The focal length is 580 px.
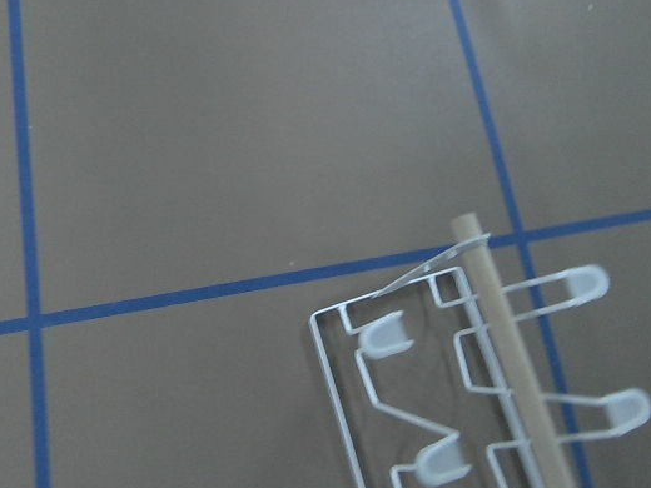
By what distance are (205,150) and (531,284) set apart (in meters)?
0.314

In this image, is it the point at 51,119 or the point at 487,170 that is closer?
the point at 51,119

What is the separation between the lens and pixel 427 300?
0.513 m

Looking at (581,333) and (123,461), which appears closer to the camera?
(123,461)

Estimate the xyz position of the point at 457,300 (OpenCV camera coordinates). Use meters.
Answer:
(0.112, 0.048, 0.503)

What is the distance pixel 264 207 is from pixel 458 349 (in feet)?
0.680

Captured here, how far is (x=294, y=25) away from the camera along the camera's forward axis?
0.564 meters

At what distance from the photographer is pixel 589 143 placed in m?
0.574

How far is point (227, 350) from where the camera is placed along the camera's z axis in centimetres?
46.0

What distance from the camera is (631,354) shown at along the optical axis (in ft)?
1.802

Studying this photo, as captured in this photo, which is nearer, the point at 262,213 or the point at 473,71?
the point at 262,213

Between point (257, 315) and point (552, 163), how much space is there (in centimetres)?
32.5

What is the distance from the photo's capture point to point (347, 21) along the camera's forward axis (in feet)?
1.908

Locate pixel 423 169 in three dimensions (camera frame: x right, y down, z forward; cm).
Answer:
(9.3, -7.1, 55.8)

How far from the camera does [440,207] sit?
55.2 centimetres

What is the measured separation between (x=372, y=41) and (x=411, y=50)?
41 millimetres

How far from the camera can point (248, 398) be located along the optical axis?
0.454 metres
